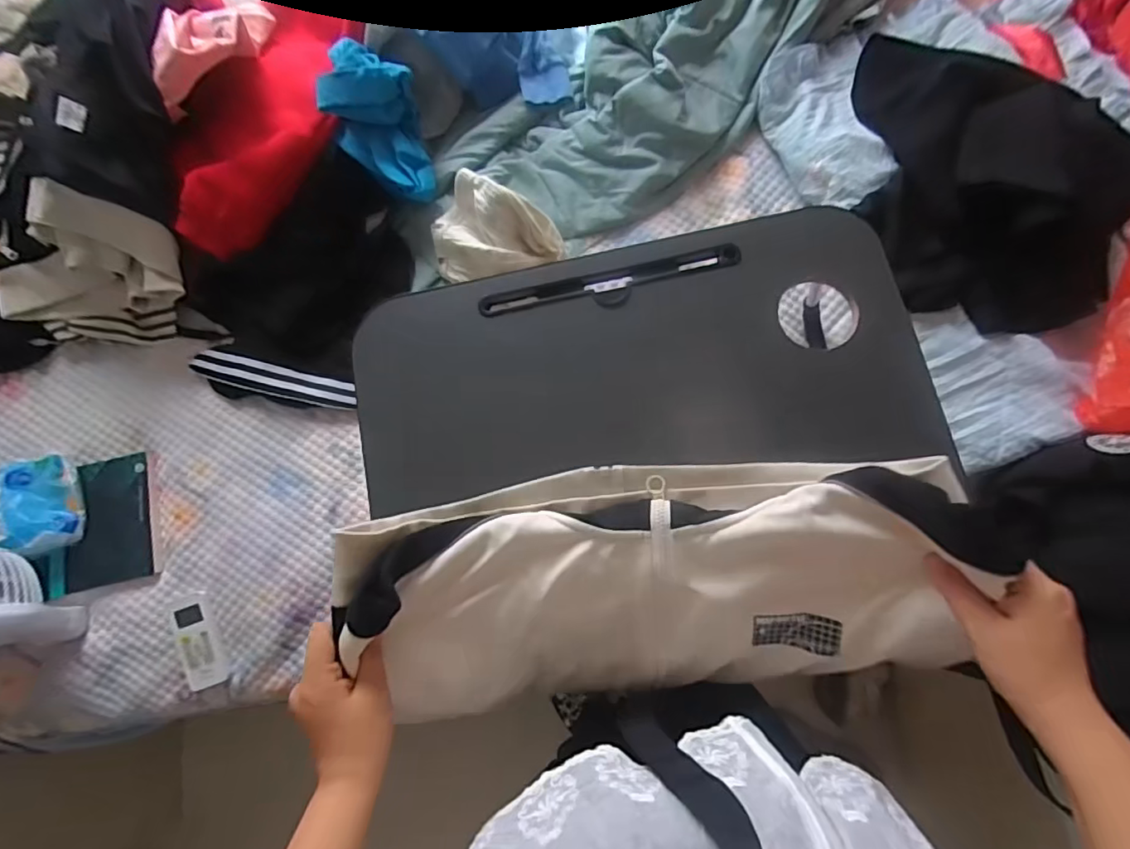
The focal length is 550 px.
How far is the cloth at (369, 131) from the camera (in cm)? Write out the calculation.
Endpoints: (354, 39), (392, 195)
Actual span ≈ 23.9 cm
Span in the image = √((392 − 354)² + (195 − 39)²) = 161 px
Distance from the camera = focal length × actual span / span in the image = 550 × 23.9 / 161 = 81.6 cm
